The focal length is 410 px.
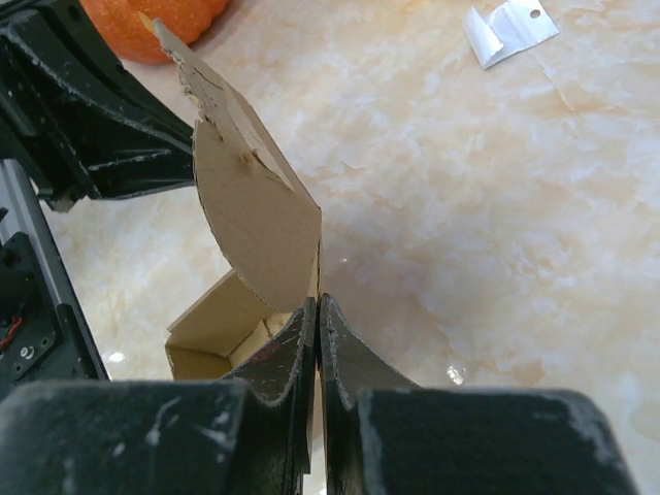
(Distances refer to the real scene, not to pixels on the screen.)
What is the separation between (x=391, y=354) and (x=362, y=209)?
12.3 cm

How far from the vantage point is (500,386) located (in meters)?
0.259

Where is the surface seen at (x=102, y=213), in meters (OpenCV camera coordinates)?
(-0.274, -0.045, 0.484)

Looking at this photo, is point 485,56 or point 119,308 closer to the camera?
point 485,56

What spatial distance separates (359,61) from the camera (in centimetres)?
41.0

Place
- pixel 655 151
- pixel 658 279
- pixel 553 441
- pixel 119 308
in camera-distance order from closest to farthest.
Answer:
pixel 553 441 < pixel 658 279 < pixel 655 151 < pixel 119 308

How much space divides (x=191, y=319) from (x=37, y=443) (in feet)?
0.876

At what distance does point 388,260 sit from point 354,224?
0.046 m

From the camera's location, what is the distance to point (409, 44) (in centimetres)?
39.2

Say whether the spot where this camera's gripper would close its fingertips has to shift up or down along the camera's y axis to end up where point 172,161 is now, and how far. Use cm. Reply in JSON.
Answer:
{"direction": "up", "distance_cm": 7.2}

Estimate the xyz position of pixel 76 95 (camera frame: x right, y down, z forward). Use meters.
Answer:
(-0.126, -0.077, 0.198)

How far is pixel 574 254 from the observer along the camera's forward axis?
270 mm

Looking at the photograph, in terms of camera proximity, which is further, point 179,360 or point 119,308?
point 119,308

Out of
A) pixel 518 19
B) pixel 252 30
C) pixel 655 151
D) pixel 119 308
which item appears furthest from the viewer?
pixel 252 30

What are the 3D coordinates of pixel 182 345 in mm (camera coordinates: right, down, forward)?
(-108, 70, 295)

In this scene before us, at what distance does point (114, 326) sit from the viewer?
0.409m

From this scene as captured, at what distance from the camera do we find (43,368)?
420 millimetres

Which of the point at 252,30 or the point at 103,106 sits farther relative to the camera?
the point at 252,30

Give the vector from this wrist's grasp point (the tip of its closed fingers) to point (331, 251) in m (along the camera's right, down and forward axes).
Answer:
(0.005, -0.020, 0.194)

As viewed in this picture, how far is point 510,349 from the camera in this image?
26.5 centimetres

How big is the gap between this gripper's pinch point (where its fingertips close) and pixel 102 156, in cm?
17.0

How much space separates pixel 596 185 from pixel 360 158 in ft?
0.607

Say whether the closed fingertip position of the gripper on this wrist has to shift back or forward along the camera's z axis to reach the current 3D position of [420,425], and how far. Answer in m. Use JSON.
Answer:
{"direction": "back", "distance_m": 0.117}

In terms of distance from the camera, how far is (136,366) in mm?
380

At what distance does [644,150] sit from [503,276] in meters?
0.130

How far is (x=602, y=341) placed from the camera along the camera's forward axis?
0.809 feet

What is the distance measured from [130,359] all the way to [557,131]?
422 millimetres
